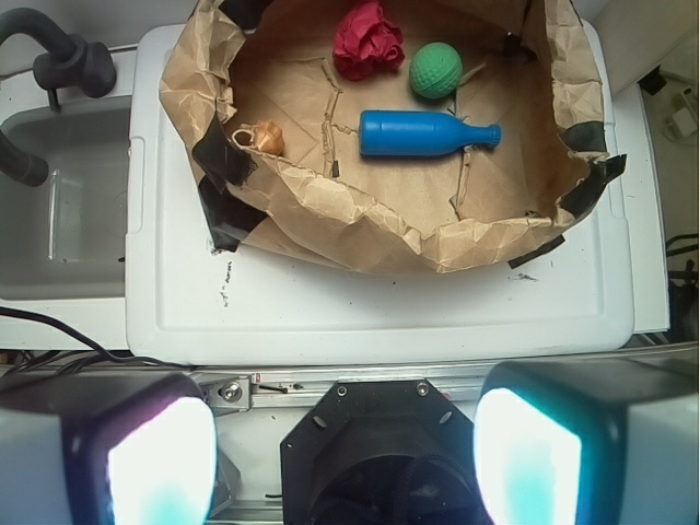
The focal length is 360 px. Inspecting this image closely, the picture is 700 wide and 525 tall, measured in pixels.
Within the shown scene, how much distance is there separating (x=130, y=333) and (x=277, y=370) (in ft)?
0.401

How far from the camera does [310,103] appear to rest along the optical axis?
11.91 inches

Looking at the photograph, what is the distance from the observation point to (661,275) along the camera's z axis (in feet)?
0.946

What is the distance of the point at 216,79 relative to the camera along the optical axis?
0.705 feet

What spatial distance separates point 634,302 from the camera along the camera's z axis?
0.287 metres

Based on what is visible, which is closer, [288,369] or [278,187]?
[278,187]

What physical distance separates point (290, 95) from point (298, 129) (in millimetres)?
31

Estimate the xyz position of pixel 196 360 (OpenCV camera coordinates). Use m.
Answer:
(-0.108, 0.073, 0.282)

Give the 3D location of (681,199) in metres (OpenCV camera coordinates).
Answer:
(0.316, -0.062, 0.294)

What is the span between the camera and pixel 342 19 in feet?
0.954

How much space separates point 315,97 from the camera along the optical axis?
30.3cm

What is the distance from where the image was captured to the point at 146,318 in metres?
0.285

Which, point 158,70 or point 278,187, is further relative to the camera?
point 158,70

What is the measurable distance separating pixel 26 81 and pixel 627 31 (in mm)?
543

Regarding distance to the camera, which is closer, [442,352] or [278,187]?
[278,187]

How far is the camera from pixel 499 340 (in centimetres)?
28.4

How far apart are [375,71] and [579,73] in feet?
0.531

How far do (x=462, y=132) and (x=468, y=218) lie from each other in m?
0.067

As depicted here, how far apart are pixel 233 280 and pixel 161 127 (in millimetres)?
146

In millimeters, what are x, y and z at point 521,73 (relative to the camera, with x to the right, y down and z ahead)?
(157, -161, 287)

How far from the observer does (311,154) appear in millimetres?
298
